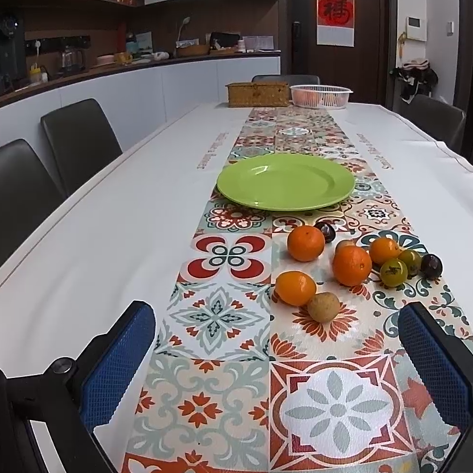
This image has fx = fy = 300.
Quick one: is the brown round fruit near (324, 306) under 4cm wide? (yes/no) yes
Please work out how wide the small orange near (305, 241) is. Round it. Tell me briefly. 4cm or so.
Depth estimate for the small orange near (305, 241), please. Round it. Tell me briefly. Maybe 31cm.
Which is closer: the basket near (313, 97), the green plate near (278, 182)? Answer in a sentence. The closer one is the green plate.
